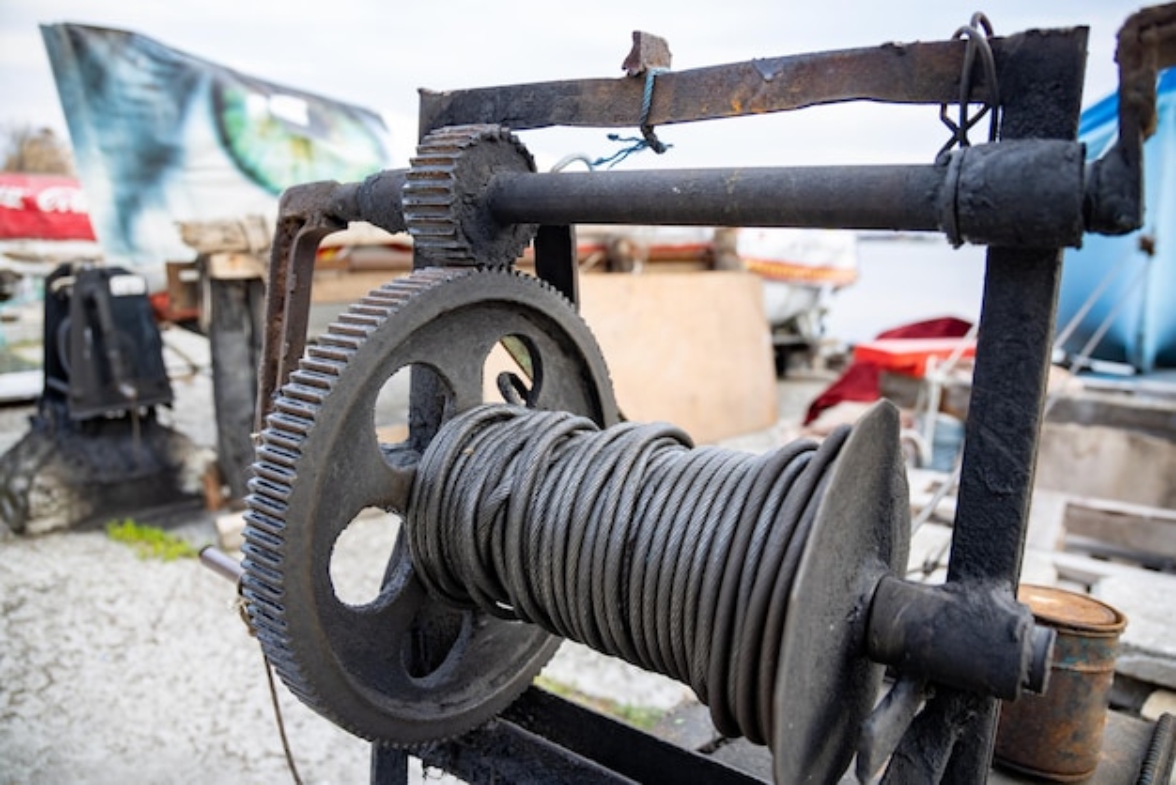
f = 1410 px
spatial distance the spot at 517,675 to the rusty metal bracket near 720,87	0.521 metres
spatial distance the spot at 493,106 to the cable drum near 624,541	0.418 metres
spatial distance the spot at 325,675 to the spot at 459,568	0.137 metres
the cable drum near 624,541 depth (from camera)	1.022 metres
